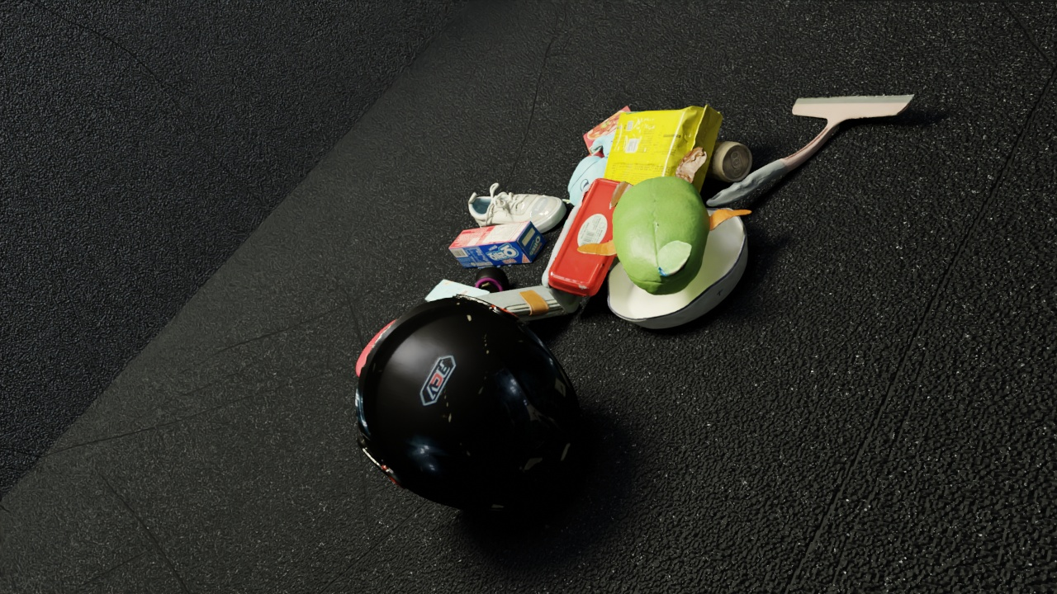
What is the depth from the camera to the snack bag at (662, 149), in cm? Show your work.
Opposite edges: (609, 150), (717, 140)
Real span parallel to the image plane ≈ 16.7 cm
Span in the image = √((717 - 609)² + (150 - 140)²) = 108 px
Focal length ≈ 760 px
Distance from the camera = focal length · real span / span in the image = 760 · 16.7 / 108 = 117.5 cm
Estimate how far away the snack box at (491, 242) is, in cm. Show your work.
Opposite edges: (449, 250), (545, 239)
Real span parallel to the image plane ≈ 17.9 cm
Span in the image = √((545 - 449)² + (250 - 239)²) = 97 px
Distance from the camera = focal length · real span / span in the image = 760 · 17.9 / 97 = 140.2 cm
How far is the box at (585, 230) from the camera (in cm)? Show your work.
Opposite edges: (617, 181), (568, 293)
Real span parallel to the image plane ≈ 18.0 cm
Span in the image = √((617 - 568)² + (293 - 181)²) = 122 px
Distance from the camera = focal length · real span / span in the image = 760 · 18.0 / 122 = 112.1 cm
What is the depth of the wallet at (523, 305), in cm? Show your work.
Opposite edges: (478, 297), (579, 305)
Real span parallel to the image plane ≈ 15.2 cm
Span in the image = √((579 - 478)² + (305 - 297)²) = 101 px
Distance from the camera = focal length · real span / span in the image = 760 · 15.2 / 101 = 114.4 cm
